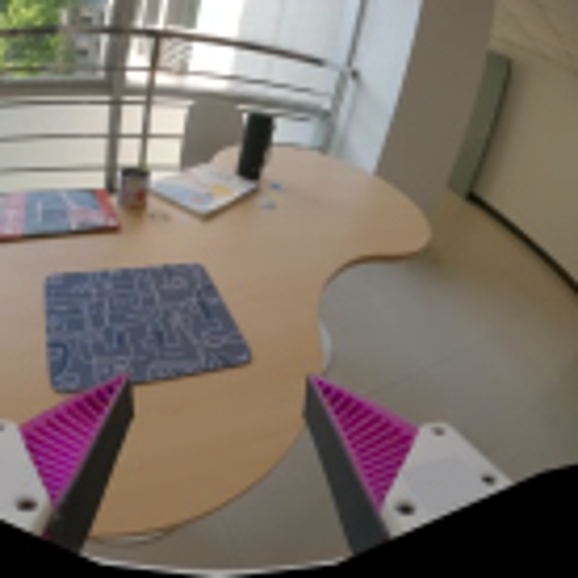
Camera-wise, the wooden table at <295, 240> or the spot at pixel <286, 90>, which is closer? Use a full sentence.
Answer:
Of the wooden table at <295, 240> and the spot at pixel <286, 90>, the lower depth value goes to the wooden table at <295, 240>.
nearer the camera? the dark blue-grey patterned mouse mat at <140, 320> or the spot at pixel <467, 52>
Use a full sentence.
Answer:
Between the dark blue-grey patterned mouse mat at <140, 320> and the spot at pixel <467, 52>, the lens is nearest to the dark blue-grey patterned mouse mat at <140, 320>.
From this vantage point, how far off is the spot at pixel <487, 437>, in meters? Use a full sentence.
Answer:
The estimated depth of the spot at pixel <487, 437> from the camera is 1.54m.
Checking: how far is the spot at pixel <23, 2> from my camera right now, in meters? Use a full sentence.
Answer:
The camera is separated from the spot at pixel <23, 2> by 1.07m.
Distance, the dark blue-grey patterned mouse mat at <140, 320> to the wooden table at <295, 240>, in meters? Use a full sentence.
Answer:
As the crow flies, the dark blue-grey patterned mouse mat at <140, 320> to the wooden table at <295, 240> is 0.45m.
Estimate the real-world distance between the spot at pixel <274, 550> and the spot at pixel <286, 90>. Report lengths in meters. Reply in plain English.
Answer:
Straight-line distance, the spot at pixel <274, 550> to the spot at pixel <286, 90>: 2.61m.
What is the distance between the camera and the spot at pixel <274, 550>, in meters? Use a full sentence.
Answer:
The distance from the camera to the spot at pixel <274, 550> is 0.96m.
